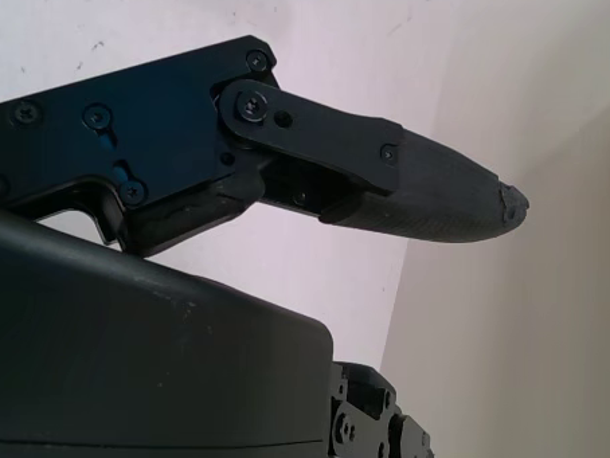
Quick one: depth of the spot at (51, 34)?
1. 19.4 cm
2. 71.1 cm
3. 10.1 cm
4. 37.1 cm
1. 19.4 cm
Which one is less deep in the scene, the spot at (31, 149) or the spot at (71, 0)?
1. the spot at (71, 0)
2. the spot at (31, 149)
2. the spot at (31, 149)
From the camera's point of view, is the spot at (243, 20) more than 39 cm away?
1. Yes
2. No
2. No
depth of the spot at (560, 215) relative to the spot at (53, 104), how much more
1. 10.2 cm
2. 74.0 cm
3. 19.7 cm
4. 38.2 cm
2. 74.0 cm
